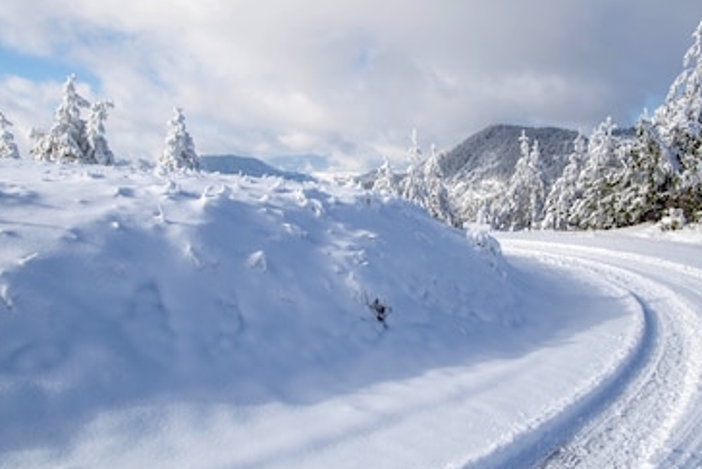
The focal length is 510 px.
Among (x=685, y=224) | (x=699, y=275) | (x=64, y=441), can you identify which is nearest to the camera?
(x=64, y=441)

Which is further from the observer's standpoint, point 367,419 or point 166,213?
point 166,213

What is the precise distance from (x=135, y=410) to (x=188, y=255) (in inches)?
87.2

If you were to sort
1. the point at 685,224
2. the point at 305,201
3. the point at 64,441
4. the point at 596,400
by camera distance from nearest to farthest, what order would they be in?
the point at 64,441 → the point at 596,400 → the point at 305,201 → the point at 685,224

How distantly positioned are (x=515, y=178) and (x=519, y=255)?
39.2 metres

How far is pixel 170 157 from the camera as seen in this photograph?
29231mm

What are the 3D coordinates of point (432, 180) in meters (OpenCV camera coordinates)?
(6.75, -4.44, 40.62)

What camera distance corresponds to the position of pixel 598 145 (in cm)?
3320

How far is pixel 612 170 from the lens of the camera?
2924 cm

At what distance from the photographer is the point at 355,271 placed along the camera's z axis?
7.87m

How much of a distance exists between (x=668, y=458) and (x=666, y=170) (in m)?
21.7

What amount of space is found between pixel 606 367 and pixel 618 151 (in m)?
27.9

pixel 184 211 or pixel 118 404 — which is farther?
pixel 184 211

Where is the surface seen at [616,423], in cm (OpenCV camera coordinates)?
(256, 180, 482)

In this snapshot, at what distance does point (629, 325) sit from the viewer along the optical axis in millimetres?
8011

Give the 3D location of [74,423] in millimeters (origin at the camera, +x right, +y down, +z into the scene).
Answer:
(-2237, 1529, 4639)

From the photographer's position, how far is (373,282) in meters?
7.81

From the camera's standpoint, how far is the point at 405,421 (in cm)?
502

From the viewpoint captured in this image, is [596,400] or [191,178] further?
[191,178]

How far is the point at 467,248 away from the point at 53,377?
739 centimetres

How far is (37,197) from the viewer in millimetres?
7128

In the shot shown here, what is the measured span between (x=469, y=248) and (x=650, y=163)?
58.0 ft

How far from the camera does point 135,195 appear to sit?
7.82 meters
